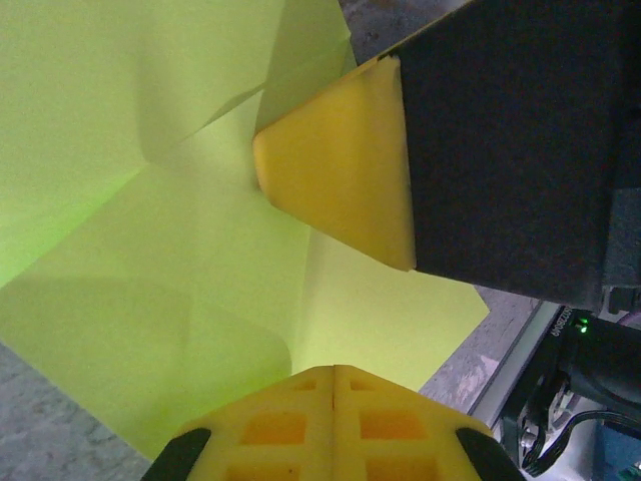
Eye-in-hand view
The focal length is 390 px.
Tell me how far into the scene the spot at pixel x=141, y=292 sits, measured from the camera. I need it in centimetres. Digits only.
7.5

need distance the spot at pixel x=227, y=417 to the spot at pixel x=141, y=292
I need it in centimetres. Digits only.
2.9

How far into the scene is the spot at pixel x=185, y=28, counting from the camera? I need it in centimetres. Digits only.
7.2

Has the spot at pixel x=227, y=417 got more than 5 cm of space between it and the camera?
yes

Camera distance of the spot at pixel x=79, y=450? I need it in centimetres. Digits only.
7.4

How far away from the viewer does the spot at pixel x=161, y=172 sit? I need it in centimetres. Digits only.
7.4

